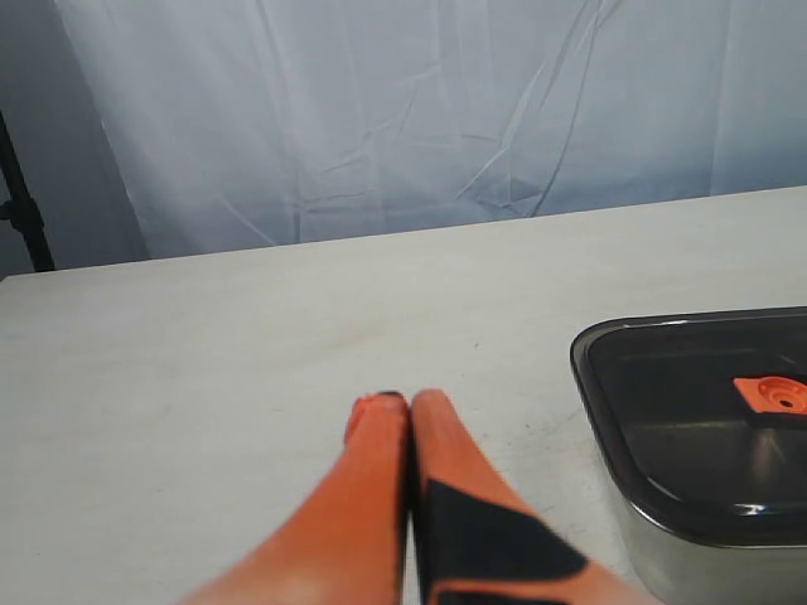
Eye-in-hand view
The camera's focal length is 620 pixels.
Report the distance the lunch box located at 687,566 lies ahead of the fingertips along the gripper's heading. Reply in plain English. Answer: Estimated 0.103 meters.
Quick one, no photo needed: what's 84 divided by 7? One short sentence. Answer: 84 divided by 7 is 12.
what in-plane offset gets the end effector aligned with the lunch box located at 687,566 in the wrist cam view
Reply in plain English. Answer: Shift 0.118 meters to the right and 0.135 meters down.
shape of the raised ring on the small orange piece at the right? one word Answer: Round
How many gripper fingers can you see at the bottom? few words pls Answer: Two gripper fingers
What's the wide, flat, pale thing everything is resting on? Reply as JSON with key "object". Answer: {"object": "table"}
